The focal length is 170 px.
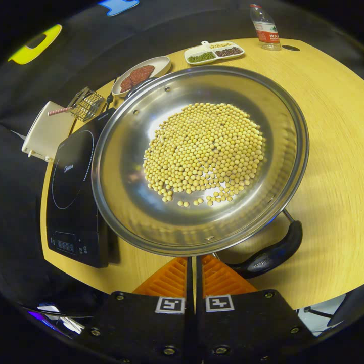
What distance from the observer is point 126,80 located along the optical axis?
1.285 ft

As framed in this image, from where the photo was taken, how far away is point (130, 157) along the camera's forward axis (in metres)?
0.234

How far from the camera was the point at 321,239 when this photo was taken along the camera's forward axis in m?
0.129

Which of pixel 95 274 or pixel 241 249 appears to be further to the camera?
pixel 95 274

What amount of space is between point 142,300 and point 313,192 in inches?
8.43

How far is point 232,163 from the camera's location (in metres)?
0.176

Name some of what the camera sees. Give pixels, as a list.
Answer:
- handle (270, 252)
- worktop (356, 151)

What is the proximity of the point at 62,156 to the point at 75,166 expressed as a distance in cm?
11.3

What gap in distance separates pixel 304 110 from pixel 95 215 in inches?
15.45

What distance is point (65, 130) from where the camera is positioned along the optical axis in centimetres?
44.7

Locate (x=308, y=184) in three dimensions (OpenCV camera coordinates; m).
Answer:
(0.158, 0.002, 0.159)

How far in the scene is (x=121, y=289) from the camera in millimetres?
223

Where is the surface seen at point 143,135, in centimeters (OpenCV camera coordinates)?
(-6.0, -8.2, 24.0)

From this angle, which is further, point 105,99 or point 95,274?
point 105,99

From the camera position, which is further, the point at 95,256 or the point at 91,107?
the point at 91,107

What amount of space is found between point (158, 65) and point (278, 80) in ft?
1.232

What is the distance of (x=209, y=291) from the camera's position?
7.6 cm

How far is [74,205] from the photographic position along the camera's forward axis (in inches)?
10.26
